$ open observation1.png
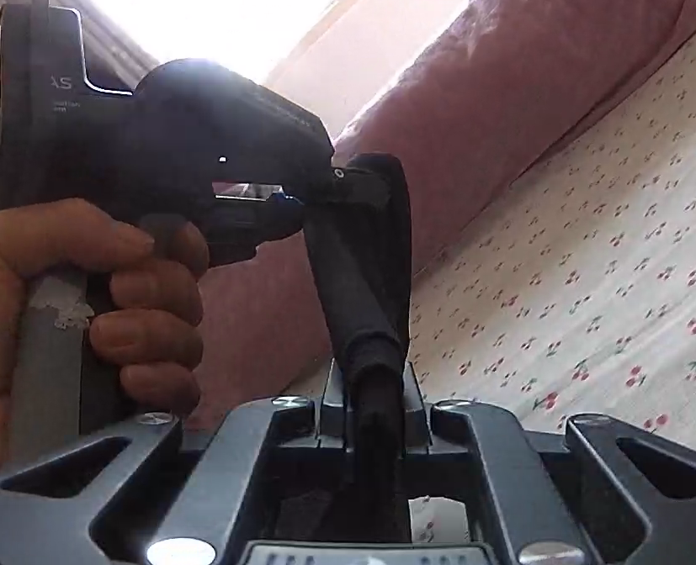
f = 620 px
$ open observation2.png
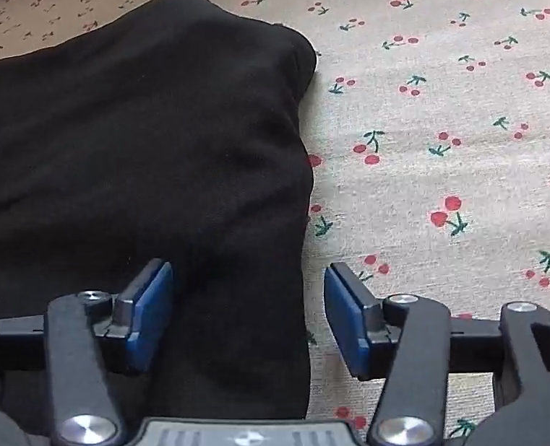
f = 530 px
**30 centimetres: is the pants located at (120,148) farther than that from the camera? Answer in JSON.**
{"result": false}

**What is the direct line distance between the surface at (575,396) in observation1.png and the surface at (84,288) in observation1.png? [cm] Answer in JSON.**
{"result_cm": 28.1}

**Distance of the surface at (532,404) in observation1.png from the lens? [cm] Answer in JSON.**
{"result_cm": 38.3}

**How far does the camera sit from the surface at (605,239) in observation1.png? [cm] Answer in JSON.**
{"result_cm": 45.9}

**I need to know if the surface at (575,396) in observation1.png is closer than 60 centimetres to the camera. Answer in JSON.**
{"result": true}

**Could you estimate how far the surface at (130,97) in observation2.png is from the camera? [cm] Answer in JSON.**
{"result_cm": 21.3}

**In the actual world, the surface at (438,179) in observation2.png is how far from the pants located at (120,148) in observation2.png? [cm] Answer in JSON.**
{"result_cm": 12.0}

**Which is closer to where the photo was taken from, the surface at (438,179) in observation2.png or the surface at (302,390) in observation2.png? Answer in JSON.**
{"result": "surface at (302,390) in observation2.png"}

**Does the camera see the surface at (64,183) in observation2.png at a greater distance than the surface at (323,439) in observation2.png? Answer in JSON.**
{"result": true}

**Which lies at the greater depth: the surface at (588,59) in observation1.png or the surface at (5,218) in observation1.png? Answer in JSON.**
{"result": "surface at (588,59) in observation1.png"}

